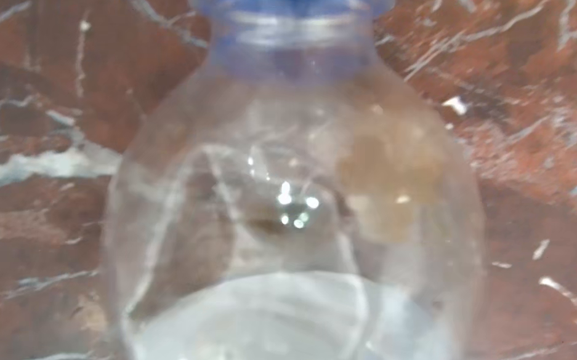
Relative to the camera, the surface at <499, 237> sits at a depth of 4.4 in.
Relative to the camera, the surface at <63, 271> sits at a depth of 4.0 in.
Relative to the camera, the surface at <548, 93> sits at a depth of 4.3 in.
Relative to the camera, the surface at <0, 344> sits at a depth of 4.0 in.
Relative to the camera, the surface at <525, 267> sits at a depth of 4.5 in.
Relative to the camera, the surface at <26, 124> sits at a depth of 3.8 in.
